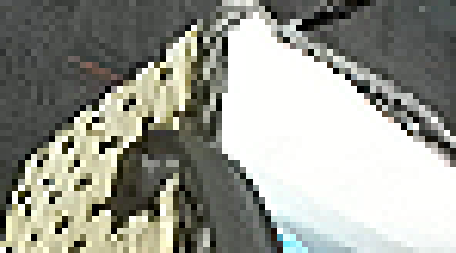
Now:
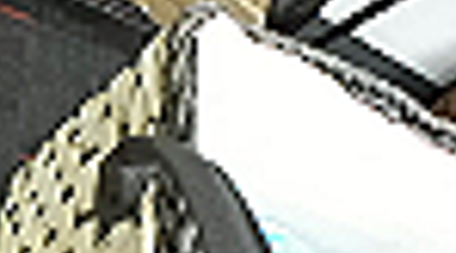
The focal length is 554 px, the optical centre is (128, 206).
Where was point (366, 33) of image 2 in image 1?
out of view
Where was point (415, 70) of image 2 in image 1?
out of view
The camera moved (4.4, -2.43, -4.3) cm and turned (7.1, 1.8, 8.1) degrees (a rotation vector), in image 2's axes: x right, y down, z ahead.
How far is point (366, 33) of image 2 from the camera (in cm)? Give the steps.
In image 1: out of view, so can't triangulate
Depth ≈ 164.6 cm
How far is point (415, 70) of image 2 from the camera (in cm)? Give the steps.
In image 1: out of view, so can't triangulate
Depth ≈ 180.3 cm
